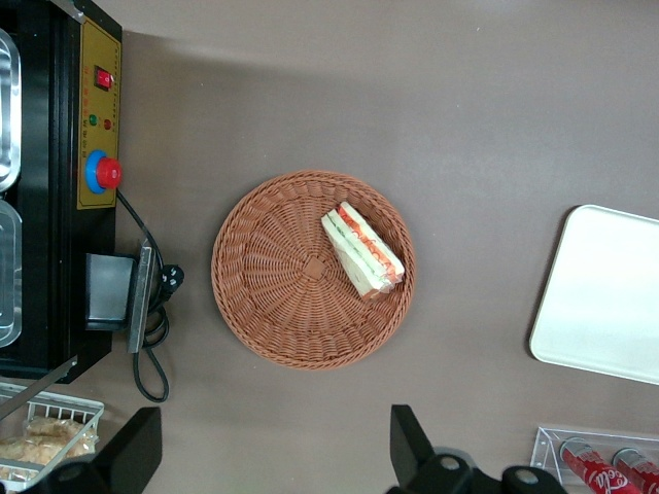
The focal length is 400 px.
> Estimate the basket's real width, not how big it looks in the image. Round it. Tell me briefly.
Somewhere near 12 in.
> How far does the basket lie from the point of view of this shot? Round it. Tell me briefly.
The basket sits about 24 in away.
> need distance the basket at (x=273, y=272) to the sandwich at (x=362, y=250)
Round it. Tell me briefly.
About 6 in apart.
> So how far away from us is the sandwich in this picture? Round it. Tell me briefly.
Its depth is about 21 in.
